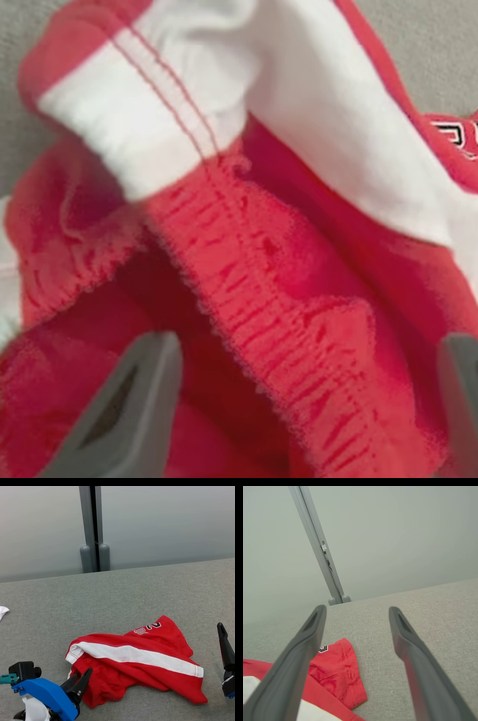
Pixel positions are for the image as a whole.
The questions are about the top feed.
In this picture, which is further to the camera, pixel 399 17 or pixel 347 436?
pixel 399 17

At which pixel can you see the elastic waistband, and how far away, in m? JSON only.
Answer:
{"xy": [292, 369], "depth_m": 0.114}

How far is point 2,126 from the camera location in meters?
0.176

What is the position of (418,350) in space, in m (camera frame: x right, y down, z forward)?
(0.041, 0.026, 0.152)

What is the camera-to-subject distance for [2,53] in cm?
18.4

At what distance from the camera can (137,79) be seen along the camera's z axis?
11.4cm

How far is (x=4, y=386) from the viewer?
0.131 m

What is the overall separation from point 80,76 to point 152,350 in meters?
0.045

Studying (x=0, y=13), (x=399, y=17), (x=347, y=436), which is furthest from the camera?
(x=399, y=17)

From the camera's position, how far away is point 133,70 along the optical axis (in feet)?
0.375

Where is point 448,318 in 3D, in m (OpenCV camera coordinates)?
(0.046, 0.017, 0.145)

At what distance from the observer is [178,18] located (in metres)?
0.115

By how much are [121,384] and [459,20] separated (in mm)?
325

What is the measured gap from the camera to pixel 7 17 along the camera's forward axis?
189 mm

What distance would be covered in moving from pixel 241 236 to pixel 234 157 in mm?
16

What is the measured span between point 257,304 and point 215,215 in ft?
0.054

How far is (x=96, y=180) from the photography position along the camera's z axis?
0.125m
